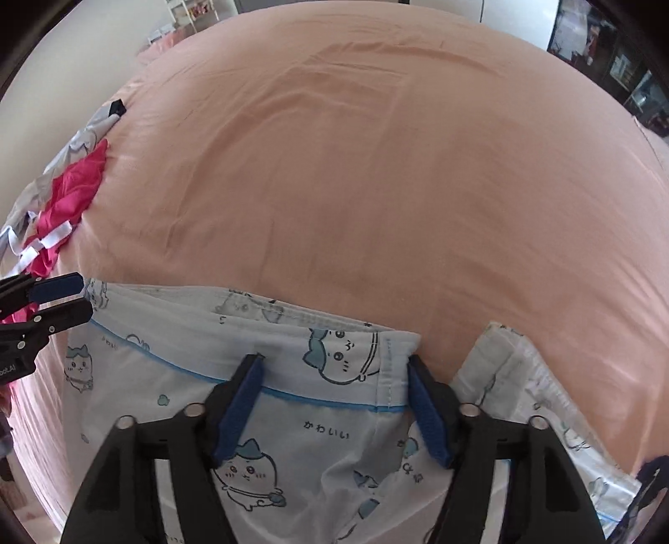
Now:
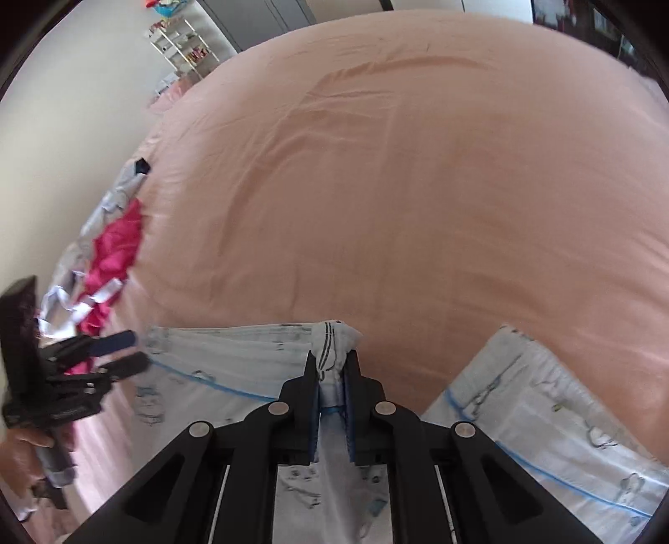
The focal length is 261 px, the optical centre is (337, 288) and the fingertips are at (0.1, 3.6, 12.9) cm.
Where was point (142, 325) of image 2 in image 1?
[87, 275]
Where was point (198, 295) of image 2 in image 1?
[153, 244]
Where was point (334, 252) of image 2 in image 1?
[318, 215]
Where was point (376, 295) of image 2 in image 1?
[361, 265]
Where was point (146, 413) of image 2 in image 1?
[76, 377]
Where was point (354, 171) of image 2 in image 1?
[351, 137]
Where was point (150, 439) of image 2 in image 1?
[81, 407]
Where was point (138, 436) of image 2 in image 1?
[70, 403]
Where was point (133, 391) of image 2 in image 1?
[65, 349]
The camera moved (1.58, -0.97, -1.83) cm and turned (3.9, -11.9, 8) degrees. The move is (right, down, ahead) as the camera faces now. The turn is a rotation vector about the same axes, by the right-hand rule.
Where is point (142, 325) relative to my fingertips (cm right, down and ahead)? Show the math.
Match in image 1: (87, 275)
Lens distortion: too large to triangulate
Depth by eye ≈ 21.4 cm
Right of the camera ≈ -20.4 cm
Down from the camera ≈ 3.9 cm
From the fingertips = (right, down, depth) − fingertips = (-20.4, 3.9, 21.4) − (0.1, 3.6, 12.9) = (-20.5, 0.3, 8.5) cm
Between the fingers? no
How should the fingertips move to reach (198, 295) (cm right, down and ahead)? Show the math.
Match in image 1: (153, 244)
Lens distortion: too large to triangulate
Depth by eye ≈ 19.2 cm
Right of the camera ≈ -11.4 cm
Down from the camera ≈ 0.6 cm
From the fingertips = (right, down, depth) − fingertips = (-11.4, 0.6, 19.2) − (0.1, 3.6, 12.9) = (-11.5, -3.0, 6.3) cm
Between the fingers? no
